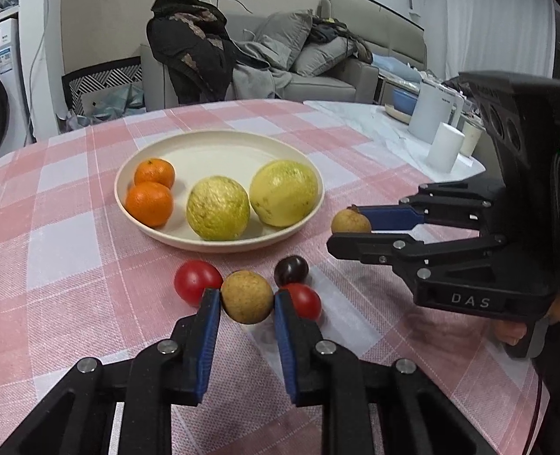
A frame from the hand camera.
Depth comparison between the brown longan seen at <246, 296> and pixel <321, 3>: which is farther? Pixel <321, 3>
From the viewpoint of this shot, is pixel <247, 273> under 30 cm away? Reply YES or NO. YES
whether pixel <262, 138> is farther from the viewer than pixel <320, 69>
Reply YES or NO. NO
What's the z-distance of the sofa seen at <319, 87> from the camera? 137.4 cm
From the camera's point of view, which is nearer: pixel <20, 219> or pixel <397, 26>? Pixel <20, 219>
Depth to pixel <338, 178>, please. 31.7 cm
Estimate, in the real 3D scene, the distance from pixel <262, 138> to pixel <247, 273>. 22.6 cm
